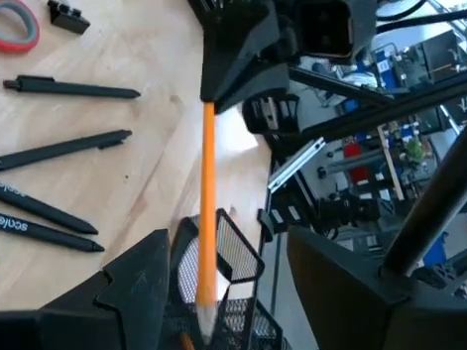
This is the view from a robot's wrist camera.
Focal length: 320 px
### Is the small black clip seen at <67, 19> less than 12 centimetres from where the fingers end?
No

### sideways and vertical correction to aim the gripper at the orange pencil seen at <206, 287>?
0.6 centimetres left, 2.3 centimetres down

